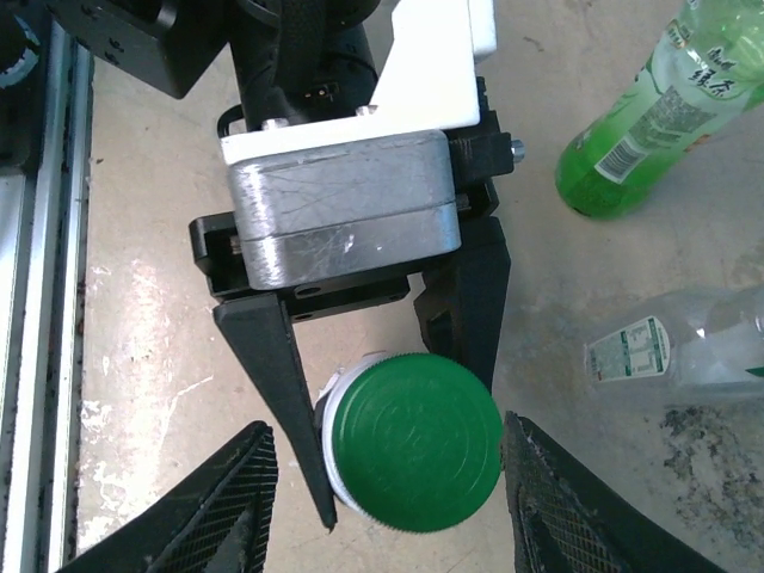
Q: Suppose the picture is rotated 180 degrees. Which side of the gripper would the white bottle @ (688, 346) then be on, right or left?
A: left
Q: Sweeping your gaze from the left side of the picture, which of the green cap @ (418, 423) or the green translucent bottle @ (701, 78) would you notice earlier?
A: the green cap
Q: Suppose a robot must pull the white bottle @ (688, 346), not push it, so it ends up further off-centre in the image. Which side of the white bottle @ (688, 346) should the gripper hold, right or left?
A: right
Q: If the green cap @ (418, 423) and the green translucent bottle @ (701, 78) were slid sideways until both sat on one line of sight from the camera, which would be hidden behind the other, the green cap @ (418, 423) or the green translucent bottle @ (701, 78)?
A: the green translucent bottle
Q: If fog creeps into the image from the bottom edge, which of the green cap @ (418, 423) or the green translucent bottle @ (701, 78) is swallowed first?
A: the green cap
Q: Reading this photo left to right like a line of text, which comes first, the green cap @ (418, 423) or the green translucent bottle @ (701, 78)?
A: the green cap
